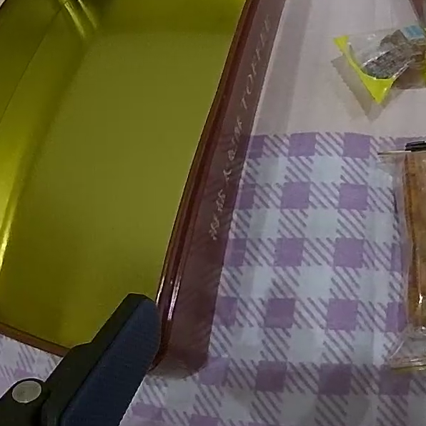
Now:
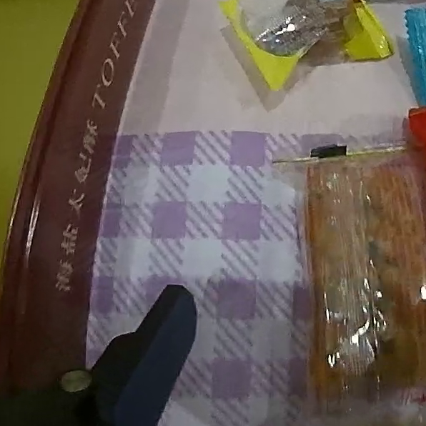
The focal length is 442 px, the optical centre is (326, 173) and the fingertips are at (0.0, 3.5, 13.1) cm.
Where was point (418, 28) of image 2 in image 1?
out of view
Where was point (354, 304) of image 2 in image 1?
out of view
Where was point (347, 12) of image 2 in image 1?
out of view
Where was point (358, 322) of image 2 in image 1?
out of view
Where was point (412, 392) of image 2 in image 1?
out of view
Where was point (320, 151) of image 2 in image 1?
[412, 146]
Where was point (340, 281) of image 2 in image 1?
out of view
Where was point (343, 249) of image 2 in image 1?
out of view
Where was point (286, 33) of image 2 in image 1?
[384, 62]
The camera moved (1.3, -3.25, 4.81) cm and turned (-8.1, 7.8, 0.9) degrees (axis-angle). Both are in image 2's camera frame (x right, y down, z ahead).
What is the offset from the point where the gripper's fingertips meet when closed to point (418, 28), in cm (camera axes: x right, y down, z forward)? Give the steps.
In image 1: out of view, so can't triangulate
Depth by eye: about 15.5 cm
Right of the camera: about 3.4 cm
Down from the camera: about -5.4 cm
From the fingertips = (right, down, depth) - fingertips = (3.4, -5.4, 15.5) - (0.0, 3.5, 13.1) = (3.4, -8.9, 2.4) cm
Is that point where the fingertips would close? no
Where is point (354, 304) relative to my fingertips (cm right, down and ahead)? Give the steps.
In image 1: out of view, so can't triangulate
Depth by eye: about 12.2 cm
Right of the camera = (x - centre x) * depth / focal length = (354 - 326) * 12.2 / 442 = 0.8 cm
Down from the camera = (y - centre y) * depth / focal length = (304 - 173) * 12.2 / 442 = 3.6 cm
From the fingertips = (right, down, depth) - fingertips = (0.8, 3.6, 12.2) - (0.0, 3.5, 13.1) = (0.8, 0.1, -0.9) cm
Is that point where the fingertips would close? yes
